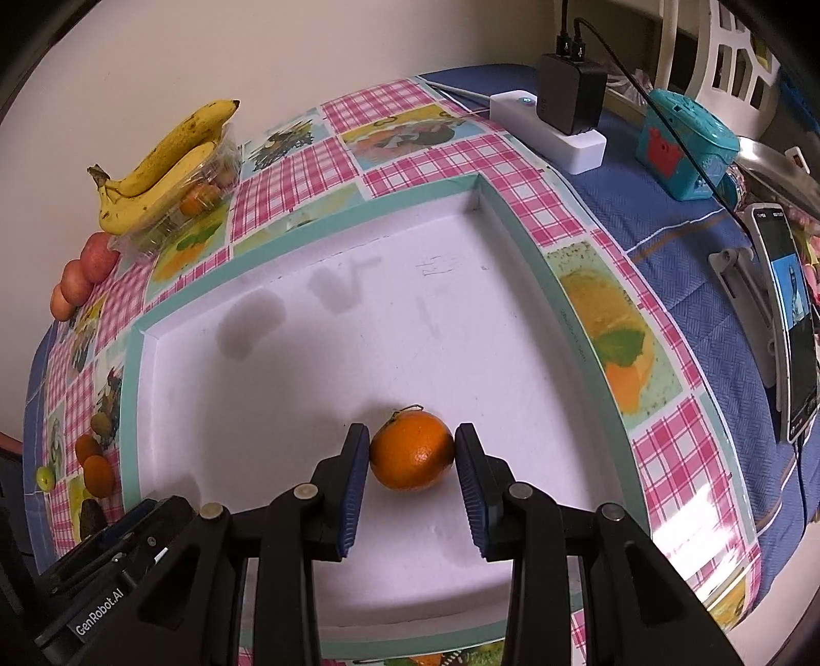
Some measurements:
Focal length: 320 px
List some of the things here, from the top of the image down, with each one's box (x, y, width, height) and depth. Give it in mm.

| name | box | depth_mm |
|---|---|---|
| white power strip | [489, 90, 117, 85] | 205 |
| clear plastic container | [109, 124, 133, 138] | 246 |
| white tray | [122, 177, 514, 481] | 176 |

